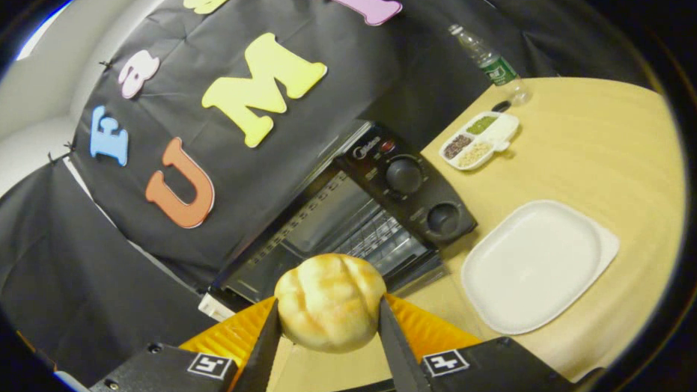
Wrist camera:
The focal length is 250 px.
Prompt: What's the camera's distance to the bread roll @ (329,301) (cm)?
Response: It's roughly 12.2 centimetres from the lens.

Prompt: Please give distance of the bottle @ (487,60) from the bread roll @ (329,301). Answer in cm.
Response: It's about 49.4 centimetres.

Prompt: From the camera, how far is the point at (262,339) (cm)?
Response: That's 8.6 centimetres.

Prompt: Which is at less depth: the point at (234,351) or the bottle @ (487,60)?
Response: Should be the point at (234,351).

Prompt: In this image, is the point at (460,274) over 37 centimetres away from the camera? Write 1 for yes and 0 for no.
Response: 0

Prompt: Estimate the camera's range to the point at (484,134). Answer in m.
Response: Depth: 0.395 metres.

